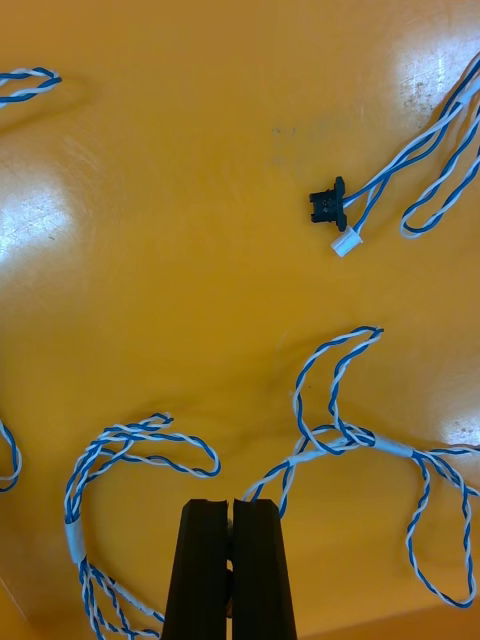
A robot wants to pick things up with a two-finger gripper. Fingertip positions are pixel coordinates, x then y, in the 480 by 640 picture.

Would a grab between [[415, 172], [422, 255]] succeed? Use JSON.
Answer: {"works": true}

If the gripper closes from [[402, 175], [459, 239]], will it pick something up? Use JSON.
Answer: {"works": true}

